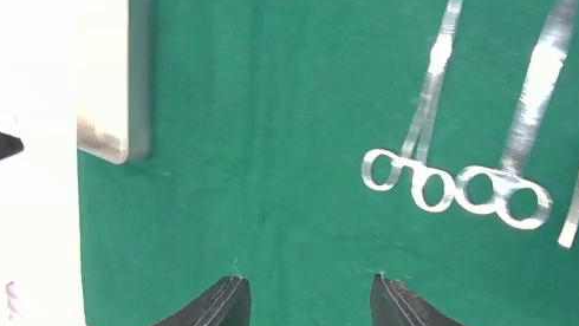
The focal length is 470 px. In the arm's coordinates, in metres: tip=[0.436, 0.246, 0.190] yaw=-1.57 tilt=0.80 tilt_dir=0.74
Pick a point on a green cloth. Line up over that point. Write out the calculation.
Green cloth: at (293, 43)
Spot straight below the gripper: (470, 180)
Offset right in the image ≈ -0.135 m
Offset up in the image ≈ 0.084 m
Image right, in the arm's axes = (cos(yaw), sin(yaw)) = (cos(-1.57), sin(-1.57)) = (0.001, -1.000)
Image up, in the arm's axes = (-sin(yaw), cos(yaw)) = (1.000, 0.001)
Move = offset right × image right + offset up × image up = -0.135 × (0.001, -1.000) + 0.084 × (1.000, 0.001) = (0.084, 0.135) m
Target = tip + move = (0.436, 0.246) + (0.084, 0.135) = (0.520, 0.381) m
Length of the move = √(0.084² + 0.135²) = 0.159 m
Lined up before moving (within 0.02 m)? 0.159 ≥ 0.02, so no
